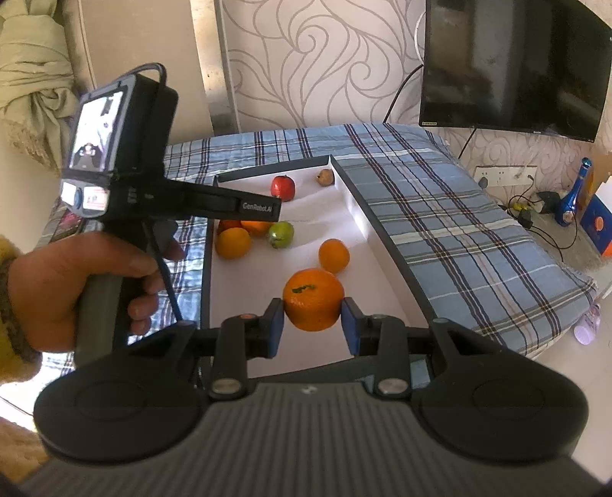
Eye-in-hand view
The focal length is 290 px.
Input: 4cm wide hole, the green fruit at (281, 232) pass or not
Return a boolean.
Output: true
